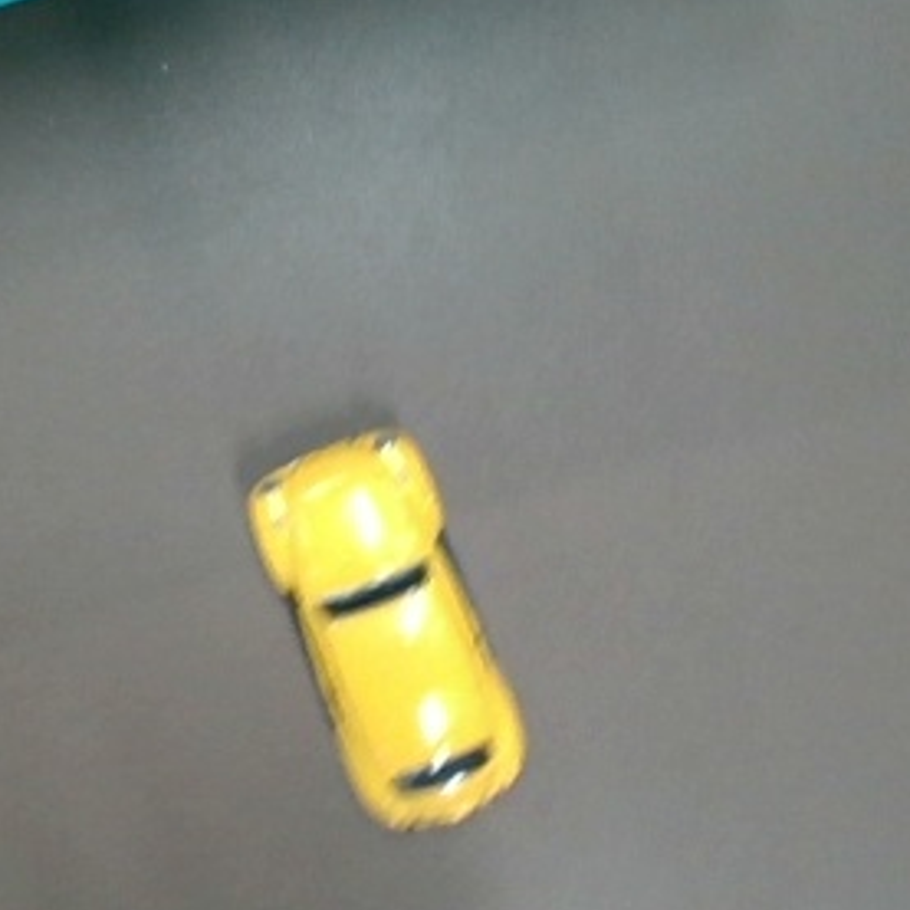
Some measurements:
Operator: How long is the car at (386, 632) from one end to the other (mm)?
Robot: Looks like 104 millimetres.
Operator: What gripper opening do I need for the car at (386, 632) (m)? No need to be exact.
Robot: Looks like 0.05 metres.
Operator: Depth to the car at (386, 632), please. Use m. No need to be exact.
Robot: The car at (386, 632) sits about 0.32 metres away.
